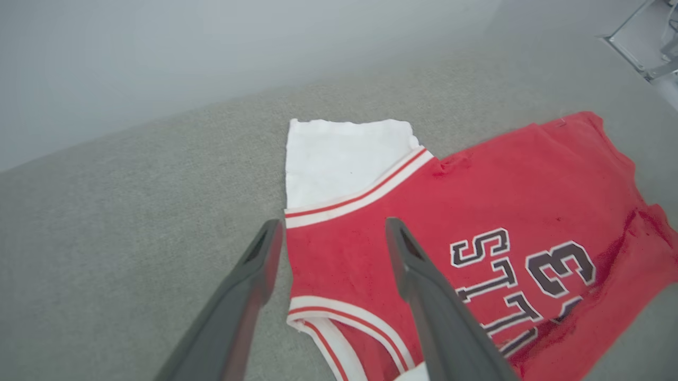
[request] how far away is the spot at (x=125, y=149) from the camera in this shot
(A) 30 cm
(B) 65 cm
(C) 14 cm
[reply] (A)
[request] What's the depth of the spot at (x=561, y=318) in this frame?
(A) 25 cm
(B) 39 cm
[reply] (A)
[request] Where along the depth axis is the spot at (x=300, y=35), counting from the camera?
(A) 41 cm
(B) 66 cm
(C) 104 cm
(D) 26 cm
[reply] (A)
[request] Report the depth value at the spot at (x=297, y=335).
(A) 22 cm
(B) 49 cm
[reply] (A)
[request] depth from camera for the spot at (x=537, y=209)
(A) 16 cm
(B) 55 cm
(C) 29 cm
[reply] (C)
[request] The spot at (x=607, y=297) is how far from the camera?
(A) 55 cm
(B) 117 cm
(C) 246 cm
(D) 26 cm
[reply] (D)
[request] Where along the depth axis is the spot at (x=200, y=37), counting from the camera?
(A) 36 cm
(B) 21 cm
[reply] (A)
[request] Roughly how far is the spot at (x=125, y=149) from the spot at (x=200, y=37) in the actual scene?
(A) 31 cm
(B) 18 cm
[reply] (B)
